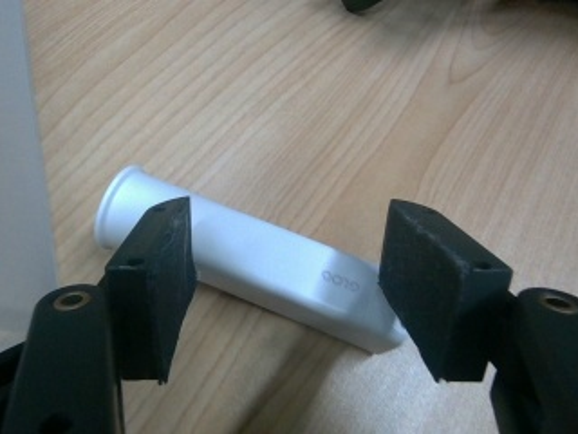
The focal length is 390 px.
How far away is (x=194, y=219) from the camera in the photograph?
106 millimetres

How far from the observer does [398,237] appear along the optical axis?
94 mm

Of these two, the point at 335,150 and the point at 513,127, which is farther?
the point at 513,127

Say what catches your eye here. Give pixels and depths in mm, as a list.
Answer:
- wooden table (374, 116): 165 mm
- white tube (259, 263): 106 mm

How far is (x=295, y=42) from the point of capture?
179 millimetres

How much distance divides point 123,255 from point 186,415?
5.9cm

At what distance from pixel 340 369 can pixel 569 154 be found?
0.439 ft

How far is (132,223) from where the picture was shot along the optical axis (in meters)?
0.098

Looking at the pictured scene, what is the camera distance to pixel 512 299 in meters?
0.072

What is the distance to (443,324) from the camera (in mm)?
76

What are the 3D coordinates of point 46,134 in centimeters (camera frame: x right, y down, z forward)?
(-9.0, -3.1, 13.7)

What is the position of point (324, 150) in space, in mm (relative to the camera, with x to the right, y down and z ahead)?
(13, -25, 152)

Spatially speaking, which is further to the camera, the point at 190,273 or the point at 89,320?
the point at 190,273

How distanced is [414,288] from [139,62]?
14.2cm

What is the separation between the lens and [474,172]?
0.521ft

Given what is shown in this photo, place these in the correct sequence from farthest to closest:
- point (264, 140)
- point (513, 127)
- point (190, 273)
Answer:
point (513, 127), point (264, 140), point (190, 273)

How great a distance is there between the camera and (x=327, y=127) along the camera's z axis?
6.22 inches

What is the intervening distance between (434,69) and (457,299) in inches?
5.60
